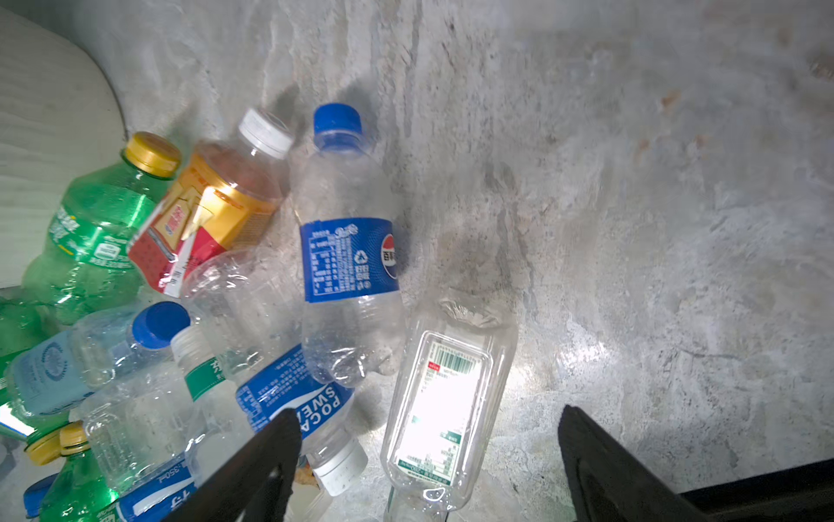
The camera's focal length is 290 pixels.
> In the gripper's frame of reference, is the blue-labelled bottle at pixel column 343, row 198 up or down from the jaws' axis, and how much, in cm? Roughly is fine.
up: 4 centimetres
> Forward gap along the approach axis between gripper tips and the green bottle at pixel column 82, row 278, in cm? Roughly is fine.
approximately 13 centimetres
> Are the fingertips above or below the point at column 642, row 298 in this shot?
below
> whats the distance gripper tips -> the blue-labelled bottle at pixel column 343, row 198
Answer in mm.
approximately 119 millimetres
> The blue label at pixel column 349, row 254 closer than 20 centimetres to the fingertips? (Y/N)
Y
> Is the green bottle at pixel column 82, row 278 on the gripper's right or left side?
left
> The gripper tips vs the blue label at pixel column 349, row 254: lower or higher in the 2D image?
lower
